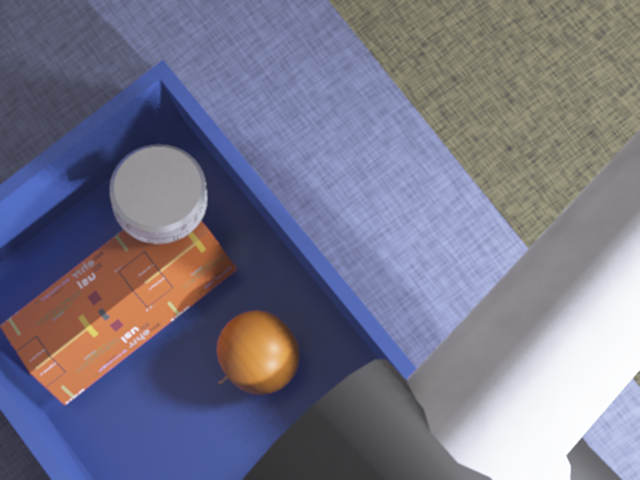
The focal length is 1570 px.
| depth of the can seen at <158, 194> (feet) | 5 |
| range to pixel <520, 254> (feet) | 5 |
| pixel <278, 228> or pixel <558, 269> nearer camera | pixel <558, 269> |
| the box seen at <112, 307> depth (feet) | 5 |
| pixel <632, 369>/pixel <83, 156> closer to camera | pixel <632, 369> |
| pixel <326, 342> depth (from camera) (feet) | 5 |
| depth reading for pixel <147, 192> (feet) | 5 |
